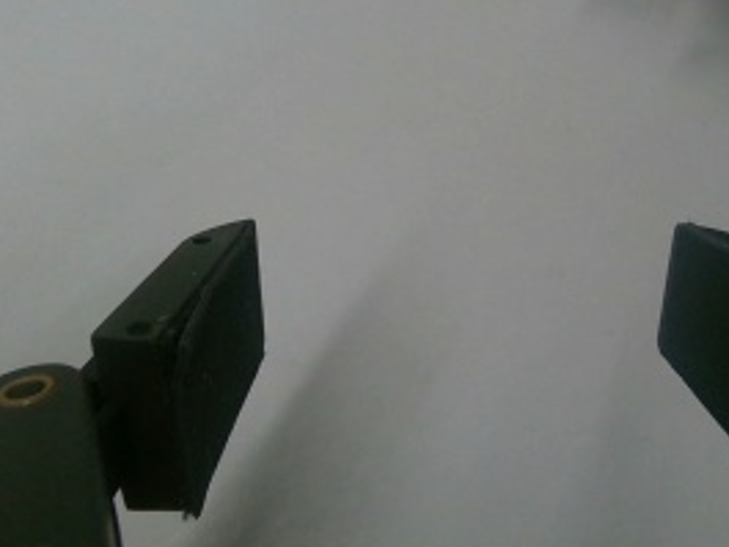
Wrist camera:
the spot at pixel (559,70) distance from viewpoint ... 23 centimeters
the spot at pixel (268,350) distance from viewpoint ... 15 centimeters
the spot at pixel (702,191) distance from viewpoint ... 20 centimeters
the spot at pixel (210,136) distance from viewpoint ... 18 centimeters
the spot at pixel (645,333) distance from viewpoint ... 17 centimeters
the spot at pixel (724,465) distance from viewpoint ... 15 centimeters
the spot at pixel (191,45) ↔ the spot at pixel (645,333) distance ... 17 centimeters
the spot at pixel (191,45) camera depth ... 20 centimeters
